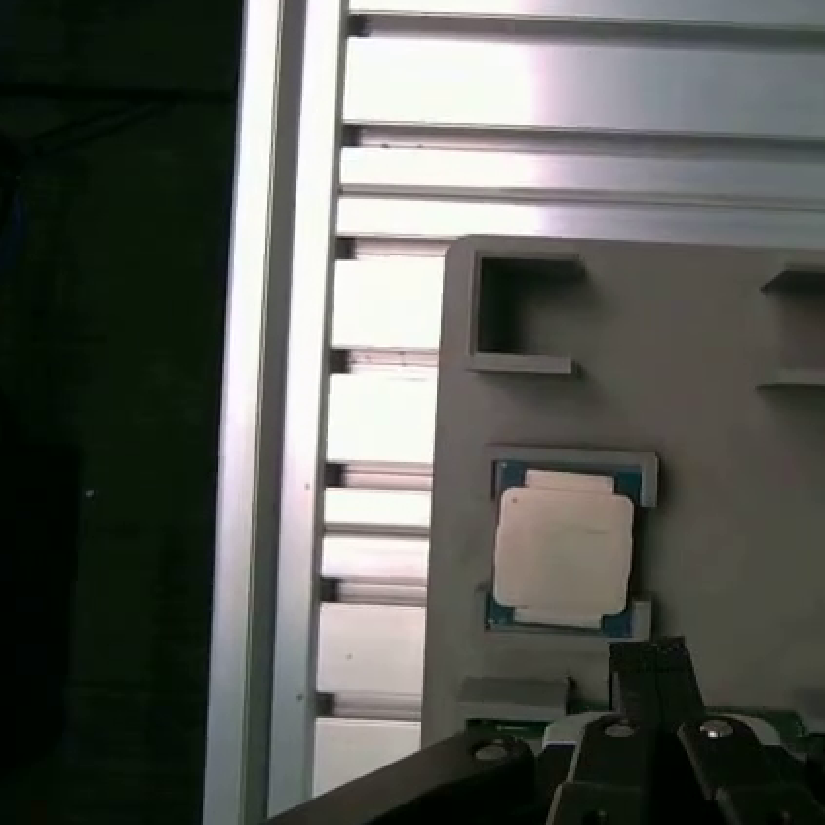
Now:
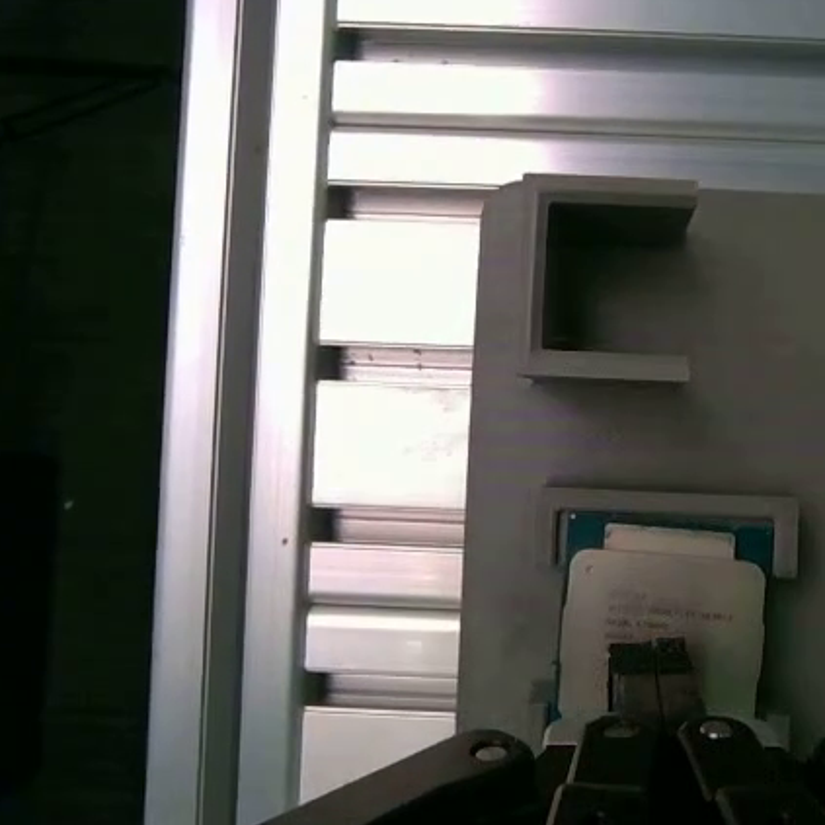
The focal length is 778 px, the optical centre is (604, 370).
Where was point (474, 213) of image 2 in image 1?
[441, 254]
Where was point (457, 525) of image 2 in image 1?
[427, 474]
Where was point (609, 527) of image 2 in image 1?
[529, 472]
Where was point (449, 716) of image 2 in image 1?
[422, 610]
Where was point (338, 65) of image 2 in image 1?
[344, 150]
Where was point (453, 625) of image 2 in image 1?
[424, 545]
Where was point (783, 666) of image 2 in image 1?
[653, 571]
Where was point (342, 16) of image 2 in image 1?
[346, 116]
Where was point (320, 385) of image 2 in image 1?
[332, 378]
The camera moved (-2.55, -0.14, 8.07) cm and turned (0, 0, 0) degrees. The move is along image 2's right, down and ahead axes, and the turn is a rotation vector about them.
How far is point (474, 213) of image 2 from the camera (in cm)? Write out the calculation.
Match in image 1: (441, 254)
Lens distortion: small
With the camera's turn undone = (441, 254) rotated by (0, 0, 0) degrees = (441, 254)
Disparity in y = 254 - 213 = 41 px
Pixels from centre = 254 - 370 = -116 px
Depth = (focal length · move down - pixels from centre · move ahead) / disparity = (778 · (-0.14) - (-116) · 8.07) / 41 = (-108.92 - (-936.12)) / 41 = 827.2 / 41 = 20.2 cm
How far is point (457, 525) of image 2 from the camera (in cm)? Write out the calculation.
Match in image 1: (427, 474)
Lens distortion: small
With the camera's turn undone = (427, 474) rotated by (0, 0, 0) degrees = (427, 474)
Disparity in y = 474 - 525 = -51 px
Pixels from centre = 474 - 370 = 104 px
Depth = (focal length · move down - pixels from centre · move ahead) / disparity = (778 · (-0.14) - 104 · 8.07) / (-51) = (-108.92 - 839.28) / (-51) = -948.2 / (-51) = 18.6 cm
